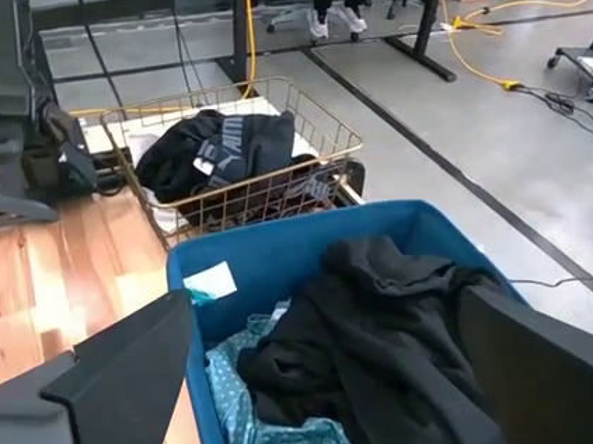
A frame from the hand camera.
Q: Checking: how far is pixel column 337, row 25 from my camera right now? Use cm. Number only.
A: 340
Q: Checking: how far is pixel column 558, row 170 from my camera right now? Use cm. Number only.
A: 238
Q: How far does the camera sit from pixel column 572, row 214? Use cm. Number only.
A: 210
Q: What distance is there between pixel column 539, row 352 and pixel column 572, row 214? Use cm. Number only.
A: 237
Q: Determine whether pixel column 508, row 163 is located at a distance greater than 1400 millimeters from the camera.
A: Yes.
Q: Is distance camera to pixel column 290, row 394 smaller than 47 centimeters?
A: Yes.
